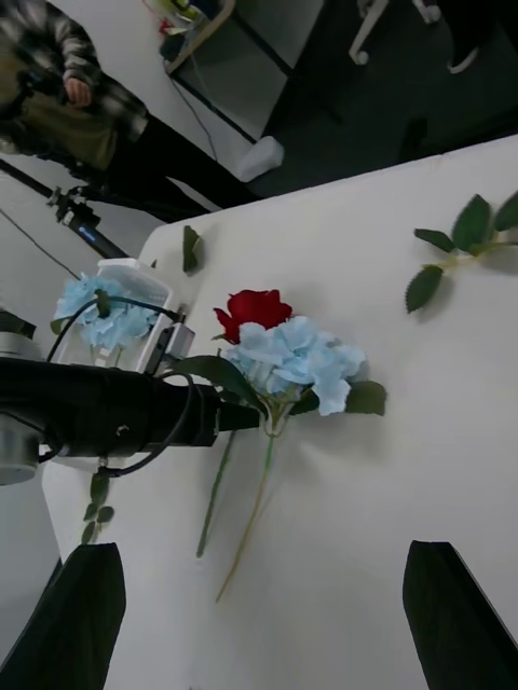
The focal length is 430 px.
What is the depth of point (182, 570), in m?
0.486
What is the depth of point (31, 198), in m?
2.043
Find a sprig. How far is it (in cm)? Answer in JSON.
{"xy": [475, 231], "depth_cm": 34.4}
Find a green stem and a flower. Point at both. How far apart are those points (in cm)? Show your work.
Green stem: pixel (226, 458), depth ≈ 50.2 cm
Flower: pixel (269, 307), depth ≈ 47.2 cm
Offset in the image plane ≈ 18.3 cm
Depth offset = 50.2 - 47.2 = 3.0 cm
Distance = sqrt(offset in the image plane^2 + depth offset^2) = sqrt(18.3^2 + 3.0^2) = 18.5 cm
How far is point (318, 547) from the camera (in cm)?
35.6
